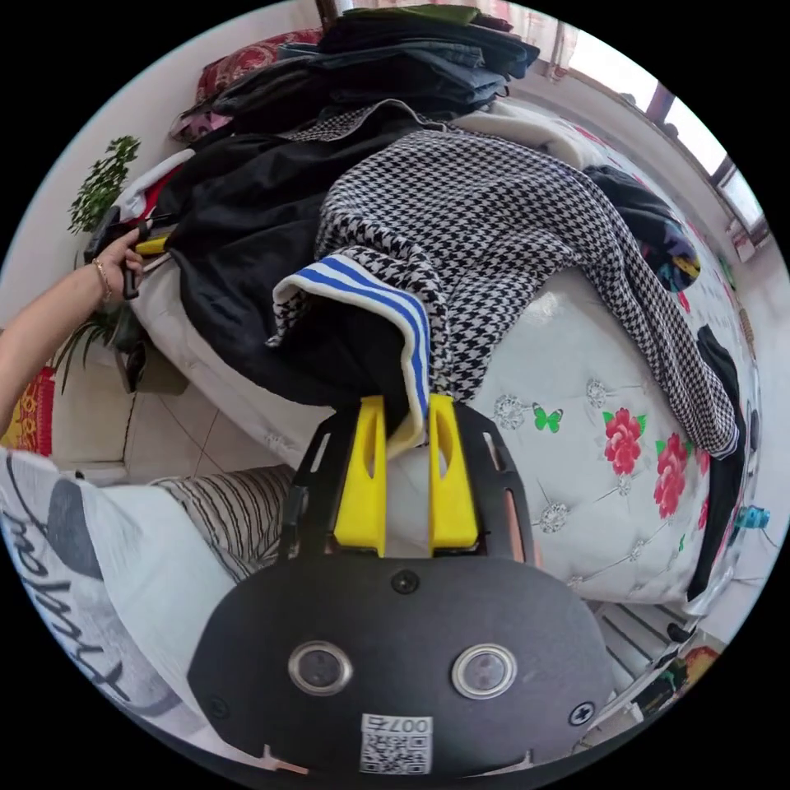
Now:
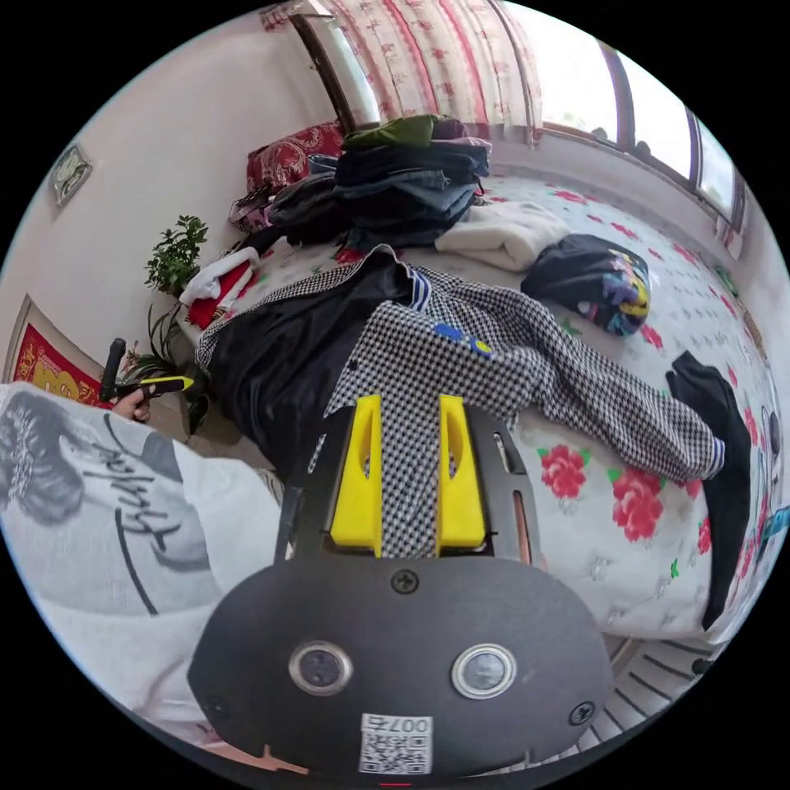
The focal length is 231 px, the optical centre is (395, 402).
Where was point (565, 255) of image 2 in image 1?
[619, 181]
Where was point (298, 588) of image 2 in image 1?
on the gripper
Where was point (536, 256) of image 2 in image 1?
[582, 170]
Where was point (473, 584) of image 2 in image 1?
on the gripper
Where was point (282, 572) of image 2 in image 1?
on the gripper
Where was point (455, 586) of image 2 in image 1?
on the gripper
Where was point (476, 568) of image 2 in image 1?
on the gripper
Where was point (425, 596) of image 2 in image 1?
on the gripper
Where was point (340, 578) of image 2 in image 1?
on the gripper
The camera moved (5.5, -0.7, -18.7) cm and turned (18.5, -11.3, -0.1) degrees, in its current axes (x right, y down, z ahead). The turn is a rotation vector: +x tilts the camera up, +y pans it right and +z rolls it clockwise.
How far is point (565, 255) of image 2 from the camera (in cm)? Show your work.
In image 1: (619, 181)
Lens distortion: too large to triangulate
Depth by eye ≈ 39.3 cm
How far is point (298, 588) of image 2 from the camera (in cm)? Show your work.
In image 1: it moves with the camera, so can't triangulate
Depth by eye ≈ 4.2 cm
